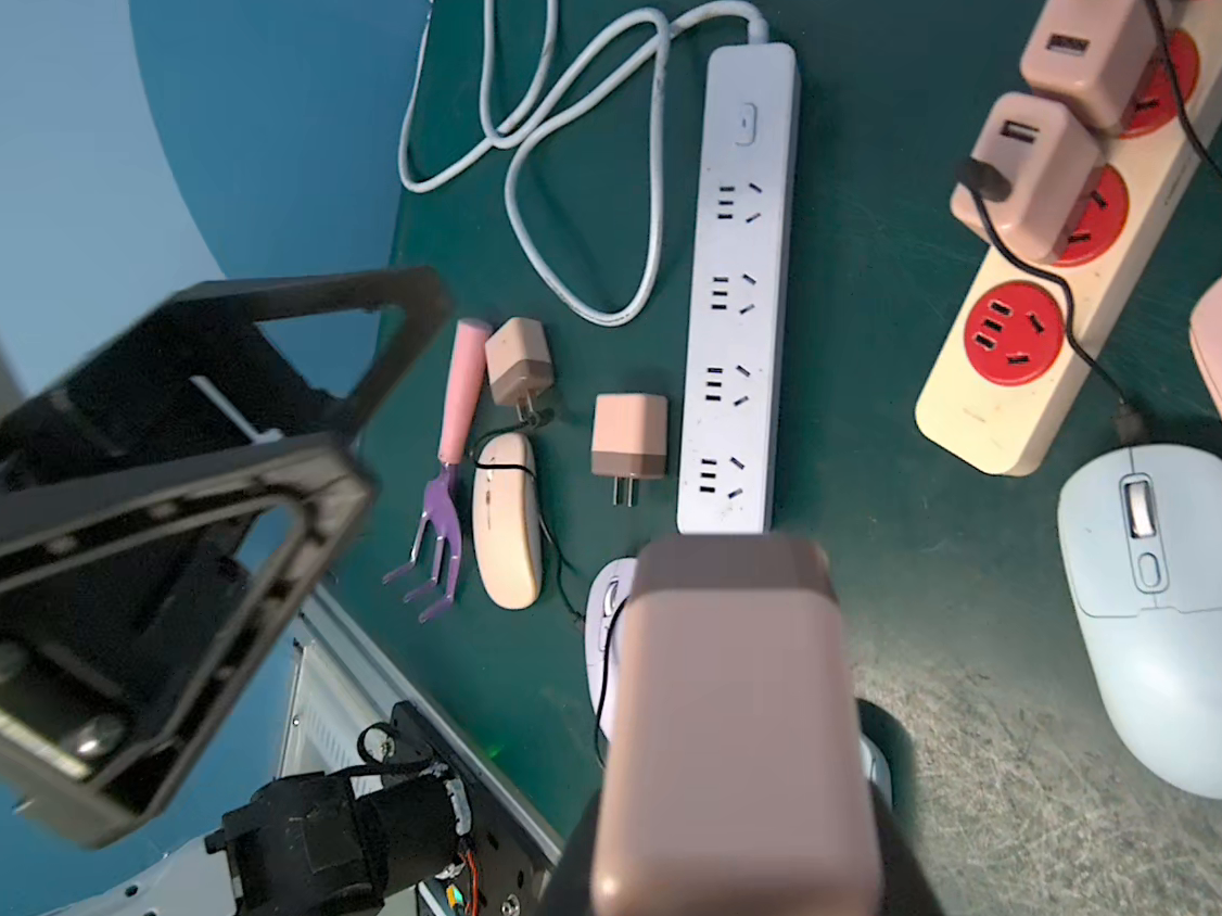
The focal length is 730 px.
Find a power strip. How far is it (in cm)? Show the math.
Position in the image: (752, 76)
Opposite edges: (693, 285), (784, 291)
Span in pixels = √((784 - 693)² + (291 - 285)²) = 91 px
Actual span ≈ 4.6 cm
Distance = focal length × actual span / span in pixels = 730 × 4.6 / 91 = 36.9 cm
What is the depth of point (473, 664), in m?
0.541
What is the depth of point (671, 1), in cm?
44.3
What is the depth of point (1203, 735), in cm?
23.4
